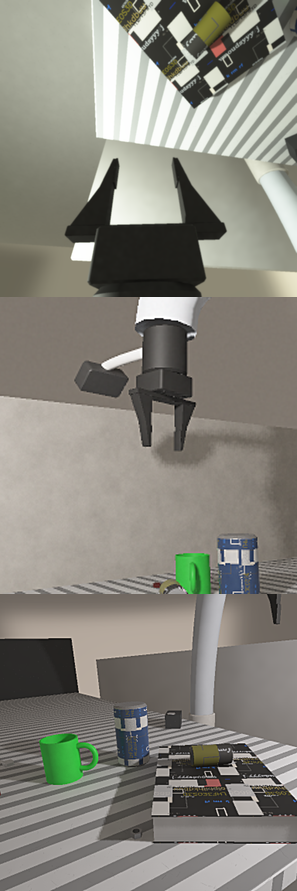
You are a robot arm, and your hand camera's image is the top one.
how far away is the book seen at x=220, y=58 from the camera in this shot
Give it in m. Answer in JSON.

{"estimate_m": 0.274}

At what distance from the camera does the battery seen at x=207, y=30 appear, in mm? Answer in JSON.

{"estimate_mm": 222}

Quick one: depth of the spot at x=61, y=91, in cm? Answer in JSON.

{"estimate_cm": 122.6}

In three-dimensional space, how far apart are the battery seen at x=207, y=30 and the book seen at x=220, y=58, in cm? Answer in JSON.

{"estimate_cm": 6.7}

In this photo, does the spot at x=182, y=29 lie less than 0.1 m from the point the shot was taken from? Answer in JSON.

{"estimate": false}

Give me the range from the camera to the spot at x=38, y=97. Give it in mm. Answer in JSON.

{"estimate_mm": 1259}

